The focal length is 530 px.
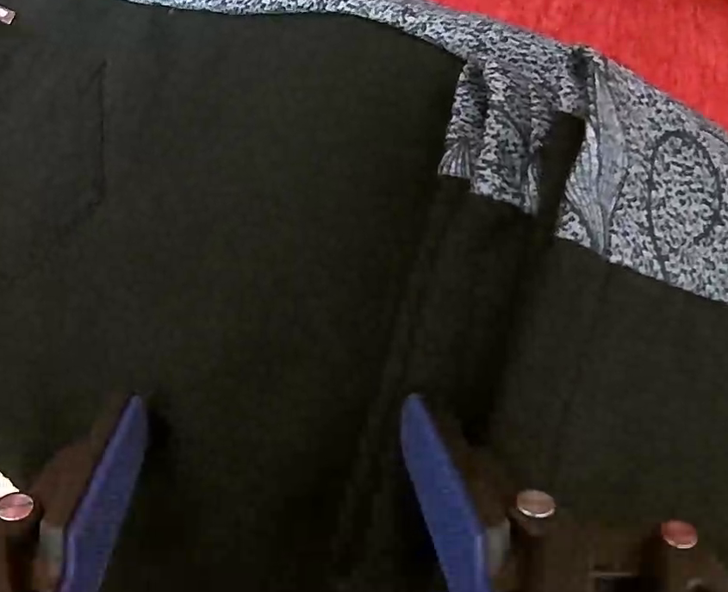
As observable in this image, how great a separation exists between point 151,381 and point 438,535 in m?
0.077

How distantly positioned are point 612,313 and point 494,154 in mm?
52

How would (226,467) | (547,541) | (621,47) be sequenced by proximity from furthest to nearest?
(621,47), (226,467), (547,541)

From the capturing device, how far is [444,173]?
0.133 metres

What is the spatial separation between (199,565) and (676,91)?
245 millimetres

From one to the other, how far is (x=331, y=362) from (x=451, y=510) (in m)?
0.049

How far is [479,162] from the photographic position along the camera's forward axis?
13.3 cm

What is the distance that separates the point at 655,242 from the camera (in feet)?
0.440

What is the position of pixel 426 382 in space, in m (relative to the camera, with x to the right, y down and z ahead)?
(0.015, 0.020, 0.121)

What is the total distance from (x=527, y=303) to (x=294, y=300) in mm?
58

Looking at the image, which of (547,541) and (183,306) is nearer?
(547,541)

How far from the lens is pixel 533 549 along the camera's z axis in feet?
0.229

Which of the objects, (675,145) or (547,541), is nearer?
(547,541)

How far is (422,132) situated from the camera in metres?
0.136

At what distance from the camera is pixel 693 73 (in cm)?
19.2

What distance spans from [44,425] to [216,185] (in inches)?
3.13

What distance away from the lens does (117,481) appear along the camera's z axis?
85 millimetres

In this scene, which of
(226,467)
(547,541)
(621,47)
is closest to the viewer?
(547,541)

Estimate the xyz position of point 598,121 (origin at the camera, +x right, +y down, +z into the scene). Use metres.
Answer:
(0.070, -0.048, 0.137)

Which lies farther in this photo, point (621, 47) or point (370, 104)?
point (621, 47)

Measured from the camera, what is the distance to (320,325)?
124mm

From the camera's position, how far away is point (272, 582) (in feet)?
0.369

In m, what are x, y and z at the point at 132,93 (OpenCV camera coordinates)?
(-0.068, -0.061, 0.139)
